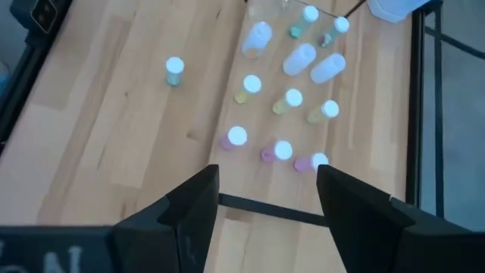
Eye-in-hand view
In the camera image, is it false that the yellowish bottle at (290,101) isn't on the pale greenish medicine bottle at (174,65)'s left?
no
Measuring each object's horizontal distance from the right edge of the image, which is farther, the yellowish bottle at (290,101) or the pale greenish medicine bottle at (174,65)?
the pale greenish medicine bottle
